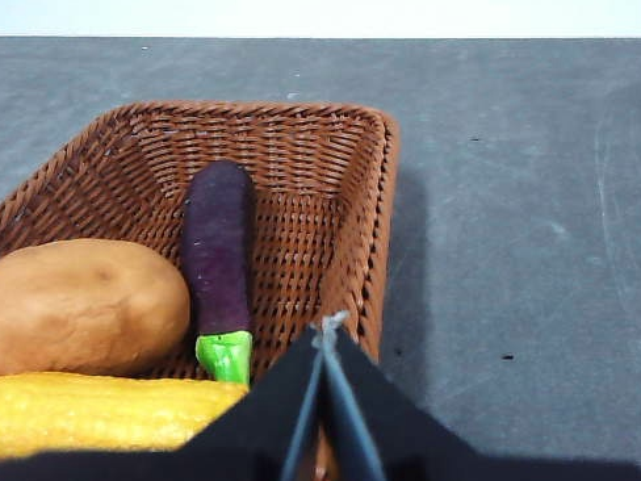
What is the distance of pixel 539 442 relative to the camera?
248 mm

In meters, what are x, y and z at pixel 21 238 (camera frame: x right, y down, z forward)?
(-0.146, -0.001, 0.295)

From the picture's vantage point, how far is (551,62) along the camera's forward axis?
2.007 feet

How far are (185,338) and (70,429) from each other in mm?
81

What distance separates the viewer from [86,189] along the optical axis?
34.2cm

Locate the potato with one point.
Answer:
(72, 308)

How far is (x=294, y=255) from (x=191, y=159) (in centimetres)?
10.9

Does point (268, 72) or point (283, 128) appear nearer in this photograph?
point (283, 128)

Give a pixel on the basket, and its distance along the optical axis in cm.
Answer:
[306,174], 38.8 cm

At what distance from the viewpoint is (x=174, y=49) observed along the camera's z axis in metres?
0.70

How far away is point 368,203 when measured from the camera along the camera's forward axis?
0.924 ft

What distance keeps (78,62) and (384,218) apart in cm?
54.5

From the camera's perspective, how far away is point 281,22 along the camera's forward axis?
0.72m

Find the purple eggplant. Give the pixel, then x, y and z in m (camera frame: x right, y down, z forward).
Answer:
(221, 256), at (-0.048, 0.008, 0.287)

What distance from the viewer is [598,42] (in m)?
0.65

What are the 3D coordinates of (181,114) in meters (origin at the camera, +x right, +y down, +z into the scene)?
(-0.091, -0.082, 0.389)

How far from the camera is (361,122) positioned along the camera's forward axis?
0.37 m

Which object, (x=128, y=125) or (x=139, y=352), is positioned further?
(x=128, y=125)

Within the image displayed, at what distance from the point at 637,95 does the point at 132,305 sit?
488 mm

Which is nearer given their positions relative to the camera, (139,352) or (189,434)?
(189,434)
